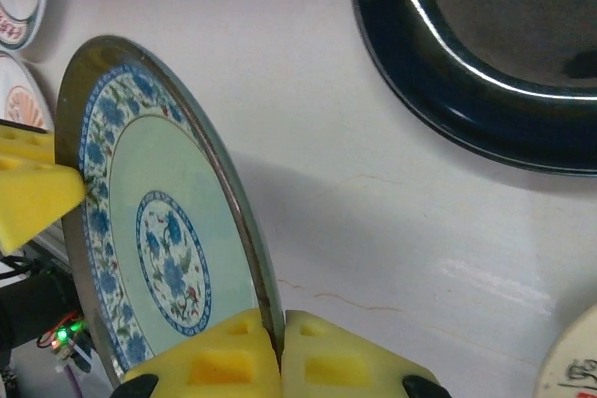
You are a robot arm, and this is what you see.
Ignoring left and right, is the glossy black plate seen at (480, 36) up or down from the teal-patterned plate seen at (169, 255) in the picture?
up
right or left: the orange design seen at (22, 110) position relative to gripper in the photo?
left
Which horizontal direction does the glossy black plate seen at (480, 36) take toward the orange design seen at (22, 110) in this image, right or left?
left
